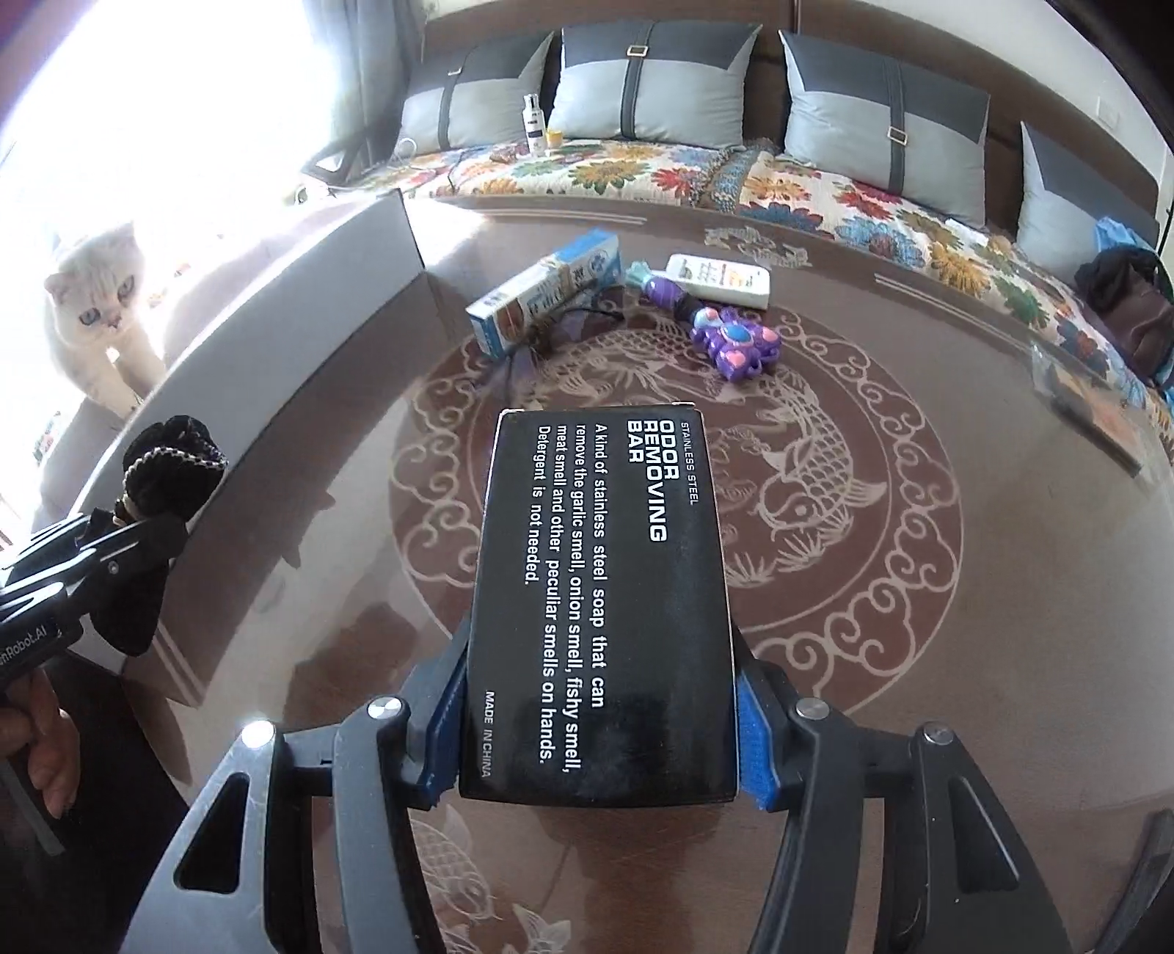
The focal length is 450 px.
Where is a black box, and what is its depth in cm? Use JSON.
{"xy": [601, 657], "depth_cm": 9.2}
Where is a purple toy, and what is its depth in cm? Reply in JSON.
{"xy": [735, 343], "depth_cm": 27.0}
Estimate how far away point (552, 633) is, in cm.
9.5
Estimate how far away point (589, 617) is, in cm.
9.7
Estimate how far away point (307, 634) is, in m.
0.206
